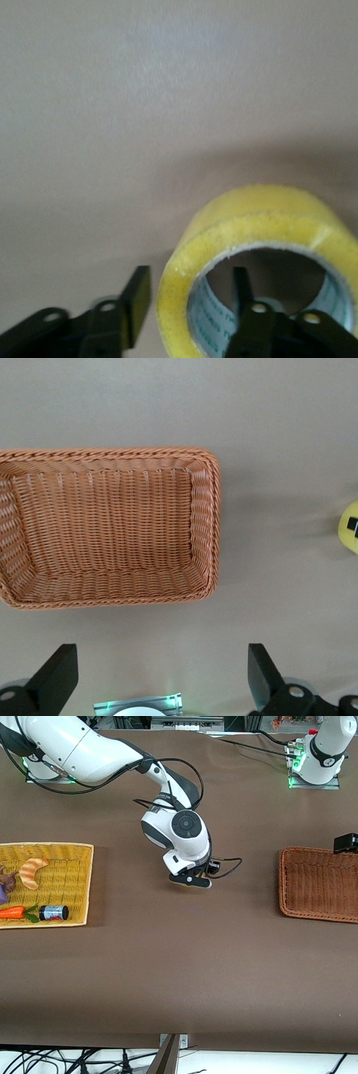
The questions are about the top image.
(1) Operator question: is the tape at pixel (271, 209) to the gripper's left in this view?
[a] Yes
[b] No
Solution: [b] No
